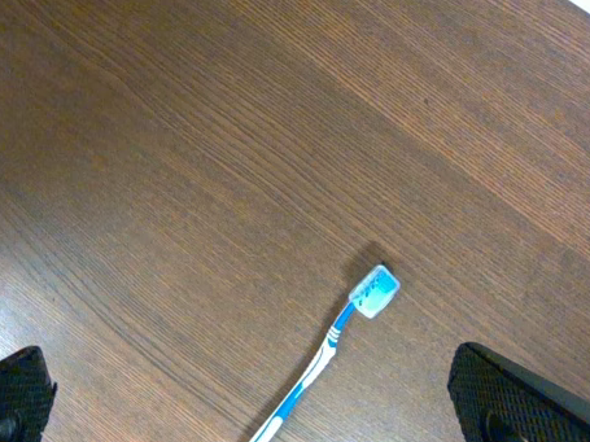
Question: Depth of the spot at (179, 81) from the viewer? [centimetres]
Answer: 33.4 centimetres

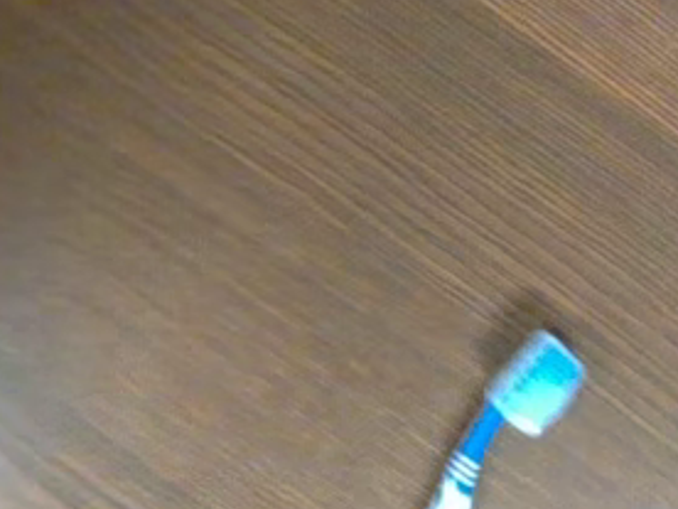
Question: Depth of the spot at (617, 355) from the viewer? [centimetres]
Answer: 32.4 centimetres

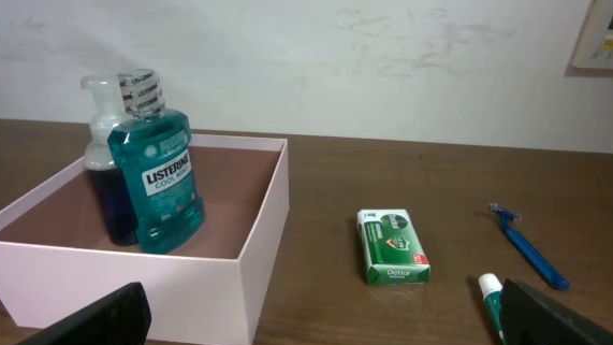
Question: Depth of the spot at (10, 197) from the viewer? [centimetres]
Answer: 45.0 centimetres

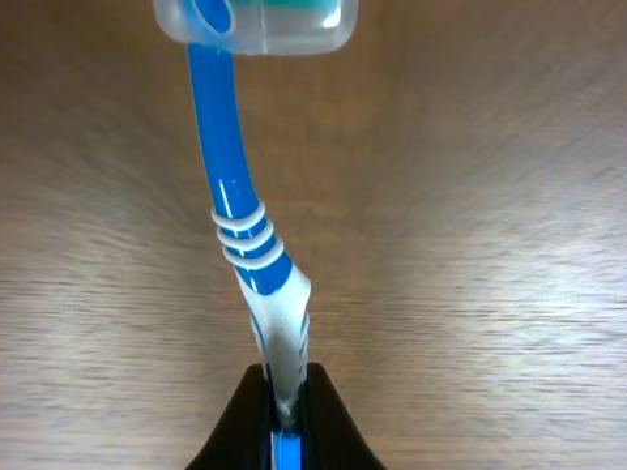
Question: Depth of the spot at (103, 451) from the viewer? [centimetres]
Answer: 16.0 centimetres

